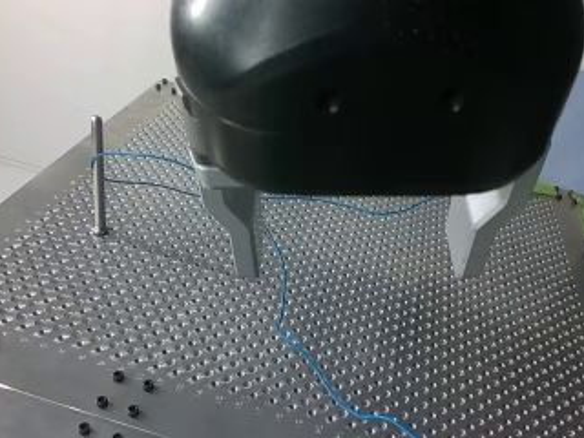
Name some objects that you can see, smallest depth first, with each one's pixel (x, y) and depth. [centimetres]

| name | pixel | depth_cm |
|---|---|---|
| metal rod | [97, 139] | 61.7 |
| green tape | [541, 188] | 102.8 |

